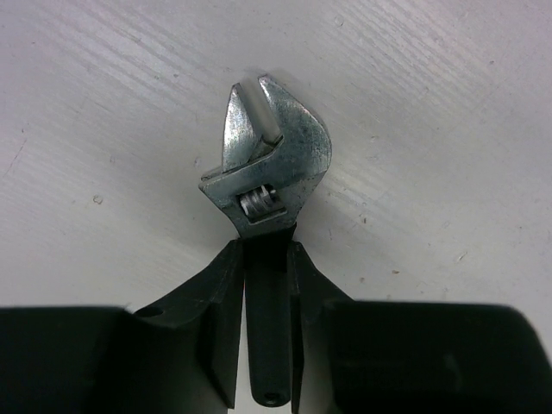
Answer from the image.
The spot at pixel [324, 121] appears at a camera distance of 5 in.
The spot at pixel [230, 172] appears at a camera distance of 5 in.
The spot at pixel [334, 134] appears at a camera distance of 5 in.
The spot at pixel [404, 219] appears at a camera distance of 6 in.
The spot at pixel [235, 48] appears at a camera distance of 4 in.
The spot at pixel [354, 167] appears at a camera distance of 5 in.
